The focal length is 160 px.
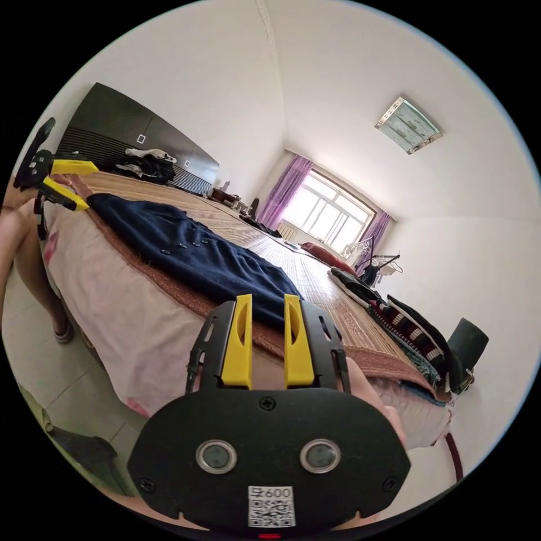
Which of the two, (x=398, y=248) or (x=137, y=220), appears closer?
(x=137, y=220)

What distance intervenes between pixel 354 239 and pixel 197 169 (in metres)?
4.82

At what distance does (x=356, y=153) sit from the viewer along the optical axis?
2.67 m

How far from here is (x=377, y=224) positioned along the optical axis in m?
4.24

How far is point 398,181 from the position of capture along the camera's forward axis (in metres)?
2.57

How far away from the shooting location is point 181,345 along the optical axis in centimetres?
15.8

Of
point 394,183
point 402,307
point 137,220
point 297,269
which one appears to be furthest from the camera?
point 394,183

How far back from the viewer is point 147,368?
115mm

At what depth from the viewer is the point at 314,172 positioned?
4.24 metres

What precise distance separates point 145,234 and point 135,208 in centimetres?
16.6

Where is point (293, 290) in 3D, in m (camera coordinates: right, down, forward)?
(0.063, 0.035, 0.413)

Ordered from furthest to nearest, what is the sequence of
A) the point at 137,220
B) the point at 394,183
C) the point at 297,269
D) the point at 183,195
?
the point at 394,183 → the point at 183,195 → the point at 297,269 → the point at 137,220

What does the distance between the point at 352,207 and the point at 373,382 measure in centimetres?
555.1

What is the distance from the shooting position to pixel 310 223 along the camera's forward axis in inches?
188.31

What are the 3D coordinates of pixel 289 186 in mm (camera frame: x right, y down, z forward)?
(595, -2733, 4286)

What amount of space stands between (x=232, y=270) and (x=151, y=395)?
274 millimetres

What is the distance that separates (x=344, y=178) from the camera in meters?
3.97

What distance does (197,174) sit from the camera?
1903 millimetres

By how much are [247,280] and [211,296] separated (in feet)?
0.33

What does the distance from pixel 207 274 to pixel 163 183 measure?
4.588 feet

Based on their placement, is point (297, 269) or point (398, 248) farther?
point (398, 248)

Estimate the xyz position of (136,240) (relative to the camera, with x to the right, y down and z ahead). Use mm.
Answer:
(-241, -65, 220)

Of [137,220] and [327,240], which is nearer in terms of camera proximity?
[137,220]
